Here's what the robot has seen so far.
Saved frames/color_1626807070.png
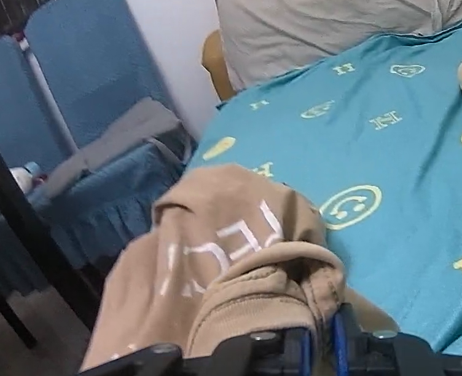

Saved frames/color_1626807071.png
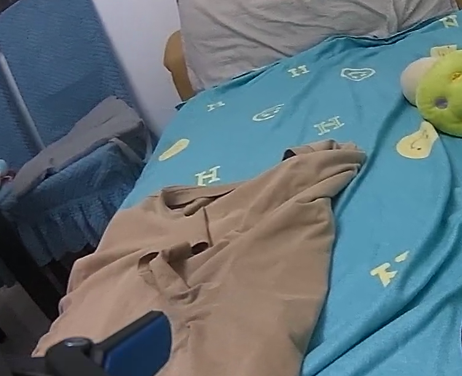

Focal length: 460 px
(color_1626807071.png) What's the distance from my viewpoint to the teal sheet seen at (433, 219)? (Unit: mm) Estimated at 378mm.
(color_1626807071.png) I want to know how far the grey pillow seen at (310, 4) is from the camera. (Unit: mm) About 1023mm from the camera.
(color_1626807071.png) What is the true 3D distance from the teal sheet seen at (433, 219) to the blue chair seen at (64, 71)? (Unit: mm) Close to 1326mm.
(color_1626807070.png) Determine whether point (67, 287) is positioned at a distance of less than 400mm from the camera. no
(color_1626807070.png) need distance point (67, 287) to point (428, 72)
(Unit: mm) 855mm or so.
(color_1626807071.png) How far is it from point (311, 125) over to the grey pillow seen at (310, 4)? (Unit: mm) Somewhere around 471mm.
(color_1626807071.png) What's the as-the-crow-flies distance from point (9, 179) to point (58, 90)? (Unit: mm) Roughly 332mm.
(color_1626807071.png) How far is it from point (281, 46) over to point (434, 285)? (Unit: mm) Close to 851mm.
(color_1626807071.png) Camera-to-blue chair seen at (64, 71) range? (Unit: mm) Looks like 1404mm.
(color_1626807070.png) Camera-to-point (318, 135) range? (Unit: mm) Approximately 705mm.
